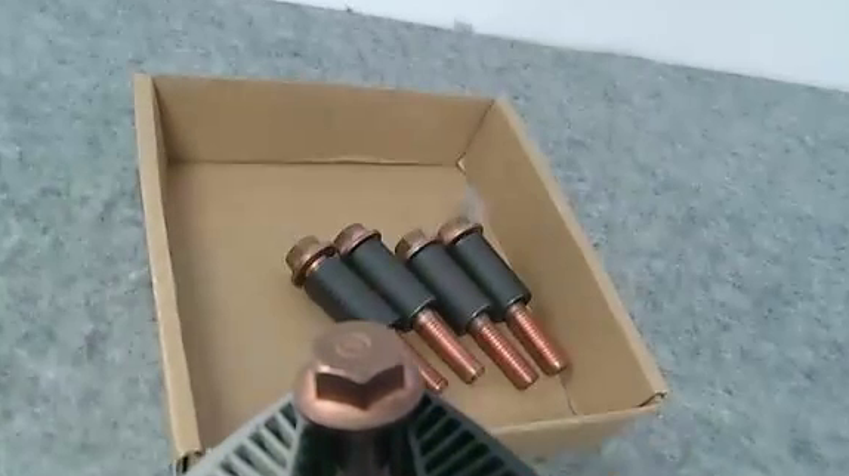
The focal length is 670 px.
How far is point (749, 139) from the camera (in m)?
0.44
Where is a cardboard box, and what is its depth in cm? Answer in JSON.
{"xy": [252, 166], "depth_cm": 29.1}
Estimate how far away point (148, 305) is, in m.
0.24
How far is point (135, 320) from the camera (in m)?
0.23
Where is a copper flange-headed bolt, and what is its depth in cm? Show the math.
Location: (466, 306)
Edge pixels: (404, 235), (531, 384)
Apparent size = √((531 − 404)² + (384 − 235)²) = 196 px
True size ≈ 7.7 cm
Depth = focal length × true size ÷ apparent size = 670 × 7.7 ÷ 196 = 26.3 cm
